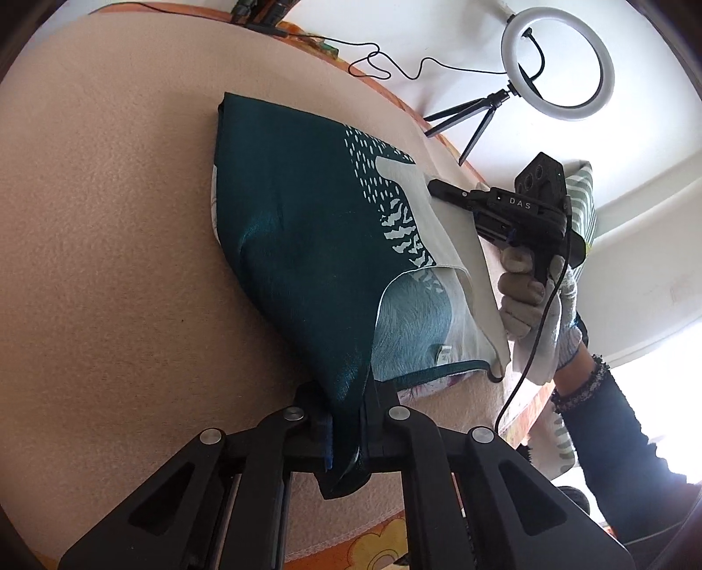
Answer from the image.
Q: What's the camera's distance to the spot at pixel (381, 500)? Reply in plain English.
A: Along the camera's viewing axis, the spot at pixel (381, 500) is 4.6 inches out.
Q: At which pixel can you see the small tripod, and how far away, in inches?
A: (479, 109), 15.2 inches
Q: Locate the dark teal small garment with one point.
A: (298, 245)
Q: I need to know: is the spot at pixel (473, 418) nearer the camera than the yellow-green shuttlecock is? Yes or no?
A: There isn't a yellow-green shuttlecock in this view.
